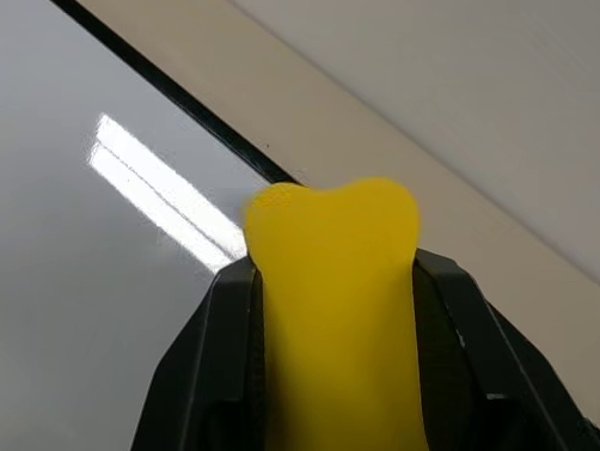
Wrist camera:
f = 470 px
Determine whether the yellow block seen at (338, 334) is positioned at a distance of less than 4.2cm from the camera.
No.
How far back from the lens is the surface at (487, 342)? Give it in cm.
Looks like 6.8cm.
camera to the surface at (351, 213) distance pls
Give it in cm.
It's 9.2cm away.
